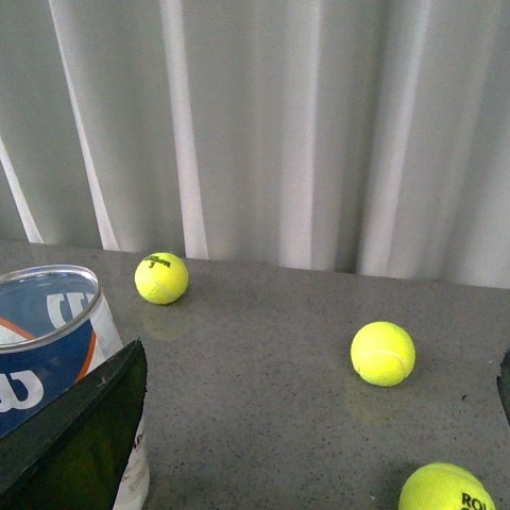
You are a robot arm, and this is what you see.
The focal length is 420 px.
Depth-wise, along the approach, the can at column 54, row 318 lies in front of the fingers by 12.3 cm.
From the current fingertip position, the yellow Wilson ball at column 440, row 486 is reached by moving 10.5 cm right, 21.7 cm down and 10.2 cm forward.
With respect to the fingers, the can at column 54, row 318 is located on the left.
